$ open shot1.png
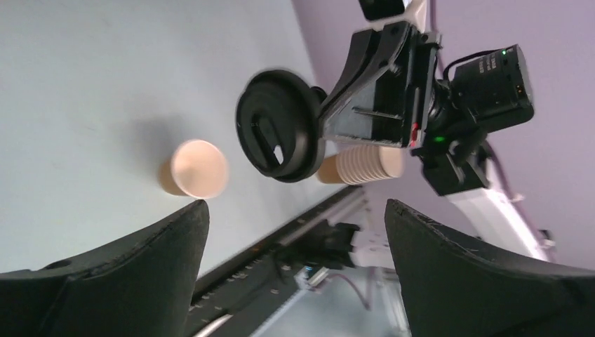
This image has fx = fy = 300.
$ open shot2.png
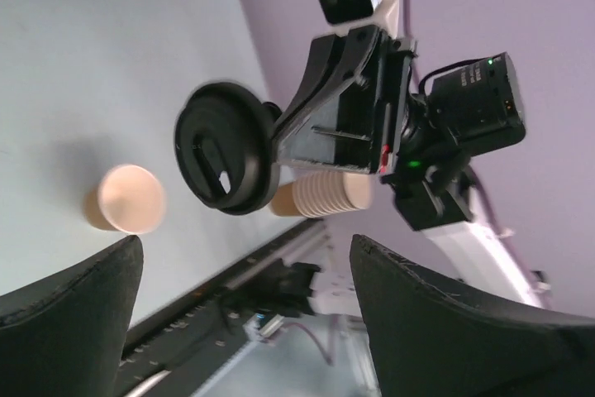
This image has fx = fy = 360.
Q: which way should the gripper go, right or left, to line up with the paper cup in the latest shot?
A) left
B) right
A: A) left
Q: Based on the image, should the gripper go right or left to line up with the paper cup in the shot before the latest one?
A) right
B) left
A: B) left
